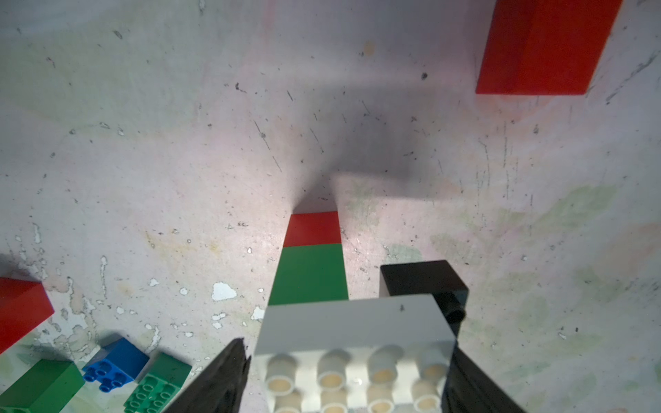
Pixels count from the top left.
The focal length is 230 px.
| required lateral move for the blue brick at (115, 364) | left |
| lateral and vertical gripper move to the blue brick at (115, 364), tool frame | left by 19.0cm / down by 11.1cm |
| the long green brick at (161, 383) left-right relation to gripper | left |
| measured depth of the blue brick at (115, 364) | 20.1cm |
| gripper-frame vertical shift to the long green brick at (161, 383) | down by 13.5cm |
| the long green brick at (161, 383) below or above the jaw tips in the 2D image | below |
